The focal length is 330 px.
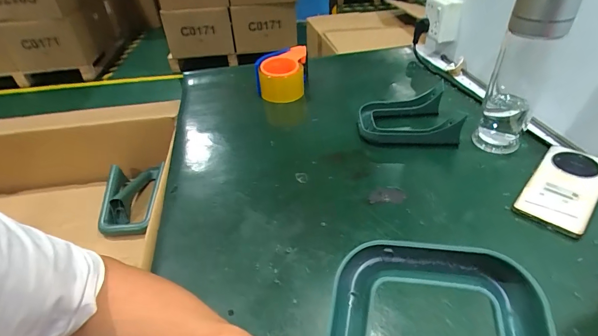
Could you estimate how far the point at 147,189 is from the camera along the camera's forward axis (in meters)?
0.696

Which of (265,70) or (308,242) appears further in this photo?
(265,70)

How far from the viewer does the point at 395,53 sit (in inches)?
34.18

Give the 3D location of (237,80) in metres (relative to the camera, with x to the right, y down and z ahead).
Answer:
(-0.140, -0.200, 0.761)

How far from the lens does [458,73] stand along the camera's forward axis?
0.762m

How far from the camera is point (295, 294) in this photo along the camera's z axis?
36.0 centimetres

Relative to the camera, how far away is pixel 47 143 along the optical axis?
66.9 cm

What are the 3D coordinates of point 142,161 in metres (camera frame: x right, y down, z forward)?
(-0.336, -0.013, 0.712)

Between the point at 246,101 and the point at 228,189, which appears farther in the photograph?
the point at 246,101

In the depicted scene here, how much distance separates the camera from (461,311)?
33.3 centimetres

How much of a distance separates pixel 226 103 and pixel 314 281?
46.5 centimetres

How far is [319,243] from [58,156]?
1.970ft

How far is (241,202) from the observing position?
47.7 centimetres

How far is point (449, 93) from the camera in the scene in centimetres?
69.0

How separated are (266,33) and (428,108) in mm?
1942

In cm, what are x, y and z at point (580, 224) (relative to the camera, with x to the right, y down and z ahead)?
(33.8, 6.8, 39.8)

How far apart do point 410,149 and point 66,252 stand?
47.8 centimetres

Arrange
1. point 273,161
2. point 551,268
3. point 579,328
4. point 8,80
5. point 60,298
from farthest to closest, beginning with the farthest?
point 8,80
point 273,161
point 551,268
point 579,328
point 60,298

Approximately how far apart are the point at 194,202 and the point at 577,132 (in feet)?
1.954

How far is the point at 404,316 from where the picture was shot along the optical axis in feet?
1.105

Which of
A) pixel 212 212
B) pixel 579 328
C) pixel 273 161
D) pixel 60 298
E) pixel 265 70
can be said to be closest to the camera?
pixel 60 298

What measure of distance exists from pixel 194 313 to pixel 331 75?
0.668 m

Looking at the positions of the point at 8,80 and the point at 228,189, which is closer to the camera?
the point at 228,189
